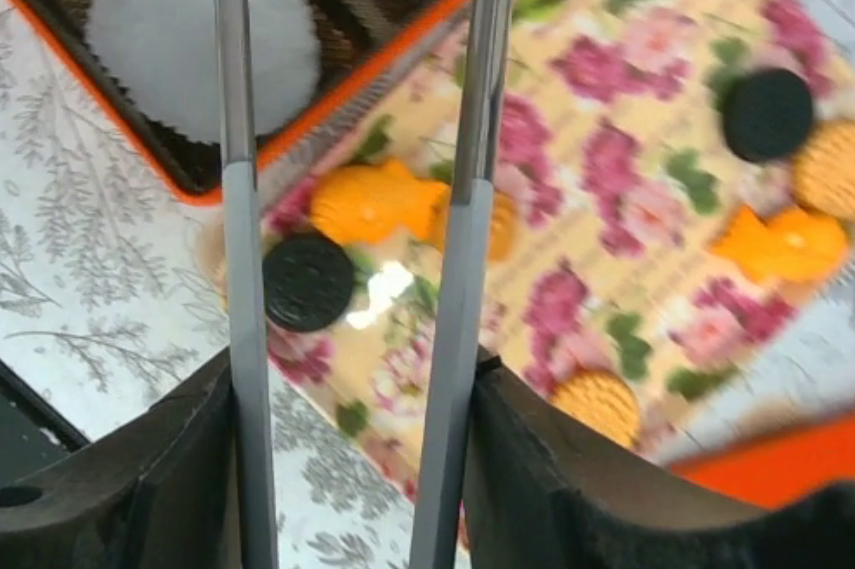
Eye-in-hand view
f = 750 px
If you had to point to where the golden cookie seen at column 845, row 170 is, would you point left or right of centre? Right.
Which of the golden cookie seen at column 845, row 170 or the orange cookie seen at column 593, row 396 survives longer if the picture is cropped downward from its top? The orange cookie.
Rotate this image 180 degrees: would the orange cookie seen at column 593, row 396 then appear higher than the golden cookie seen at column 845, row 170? Yes.
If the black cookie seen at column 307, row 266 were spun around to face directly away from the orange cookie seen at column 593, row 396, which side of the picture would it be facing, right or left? Left.
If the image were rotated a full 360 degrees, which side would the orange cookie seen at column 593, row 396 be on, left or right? Right.
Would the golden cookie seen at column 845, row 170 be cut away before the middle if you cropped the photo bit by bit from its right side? Yes.
